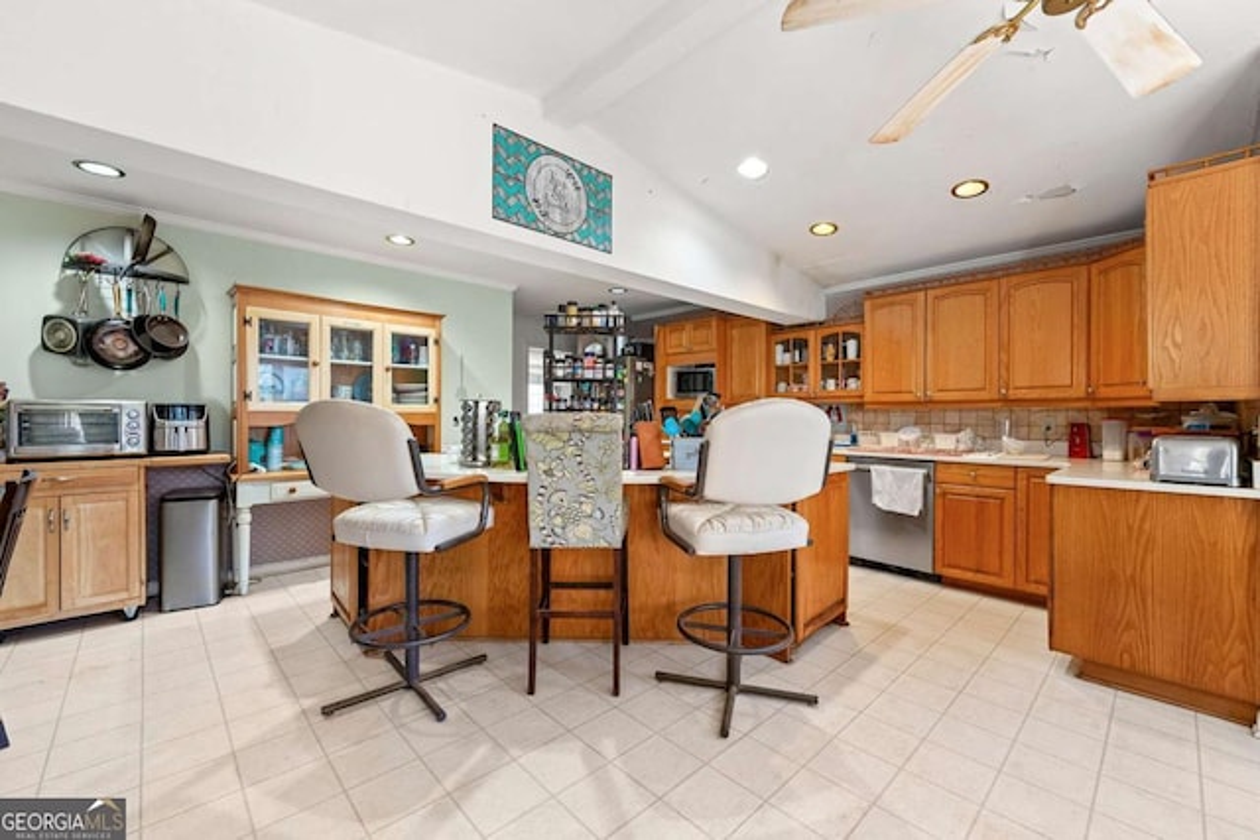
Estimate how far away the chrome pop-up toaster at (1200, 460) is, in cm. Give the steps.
Endpoints: (1150, 458), (1240, 463)
Physical size ≈ 35.1 cm
Size in pixels = √((1240 − 1150)² + (463 − 458)²) = 90 px
Focal length ≈ 520 px
Distance from the camera = focal length × physical size / size in pixels = 520 × 35.1 / 90 = 202.8 cm
